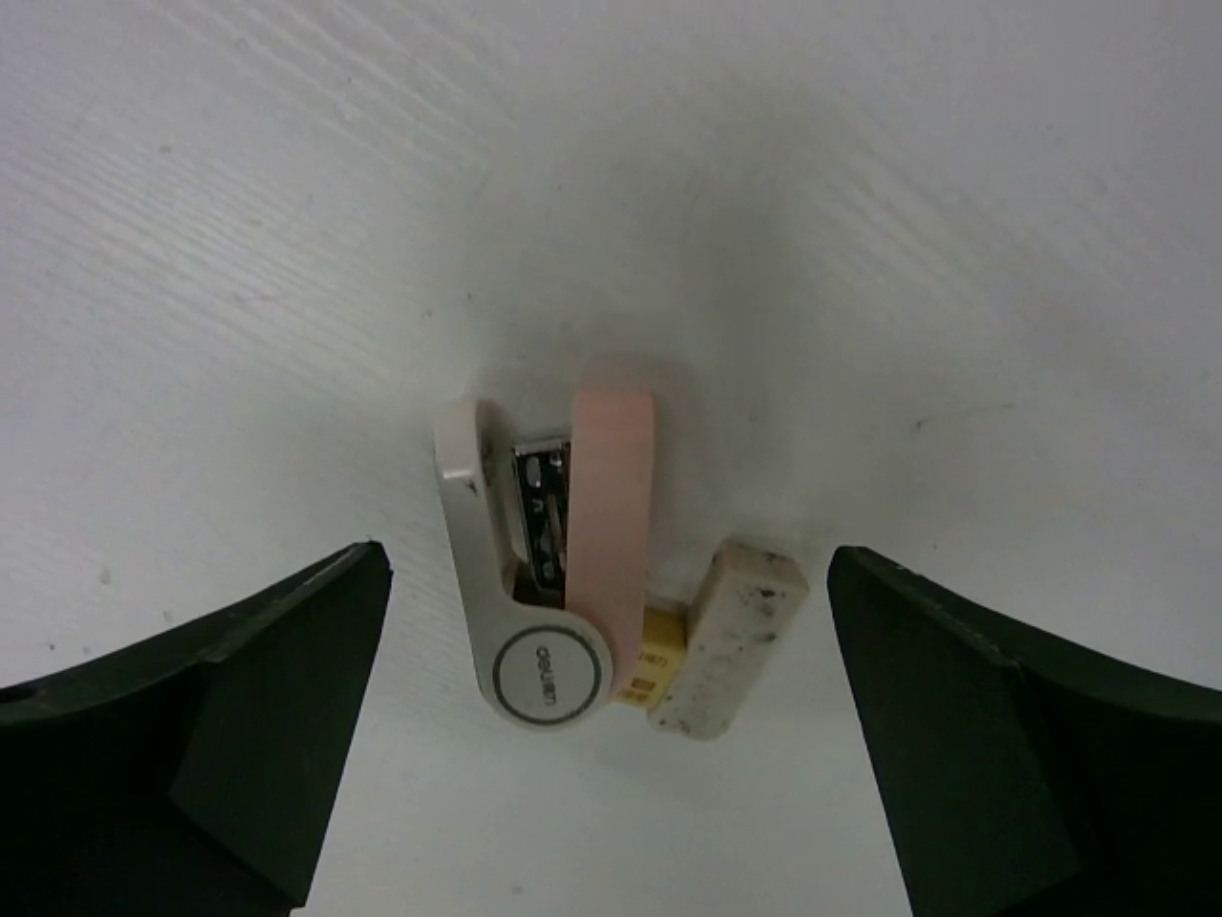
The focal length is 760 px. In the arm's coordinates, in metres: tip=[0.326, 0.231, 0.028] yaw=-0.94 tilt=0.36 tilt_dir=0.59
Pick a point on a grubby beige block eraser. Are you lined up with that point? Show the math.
Grubby beige block eraser: at (737, 631)
Where the gripper would land: (604, 560)
Offset right in the image: about 0.030 m
Offset up in the image: about -0.030 m
Image right, in the arm's axes = (cos(yaw), sin(yaw)) = (cos(-0.94), sin(-0.94)) = (0.590, -0.808)
Image up, in the arm's axes = (-sin(yaw), cos(yaw)) = (0.808, 0.590)
Move = offset right * image right + offset up * image up = 0.030 * (0.590, -0.808) + (-0.030) * (0.808, 0.590) = (-0.007, -0.042) m
New position = tip + move = (0.326, 0.231) + (-0.007, -0.042) = (0.319, 0.189) m
Length of the move = sqrt((-0.007)^2 + (-0.042)^2) = 0.043 m
Lined up (within 0.02 m)? 0.043 >= 0.02, so no
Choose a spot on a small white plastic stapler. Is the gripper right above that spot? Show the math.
Small white plastic stapler: at (474, 545)
Where the gripper would land: (604, 560)
Offset right in the image: about -0.024 m
Offset up in the image: about 0.009 m
Image right, in the arm's axes = (cos(yaw), sin(yaw)) = (cos(-0.94), sin(-0.94)) = (0.590, -0.808)
Image up, in the arm's axes = (-sin(yaw), cos(yaw)) = (0.808, 0.590)
Move = offset right * image right + offset up * image up = -0.024 * (0.590, -0.808) + 0.009 * (0.808, 0.590) = (-0.007, 0.025) m
New position = tip + move = (0.326, 0.231) + (-0.007, 0.025) = (0.319, 0.256) m
Length of the move = sqrt((-0.007)^2 + 0.025^2) = 0.026 m
Lined up (within 0.02 m)? 0.026 >= 0.02, so no
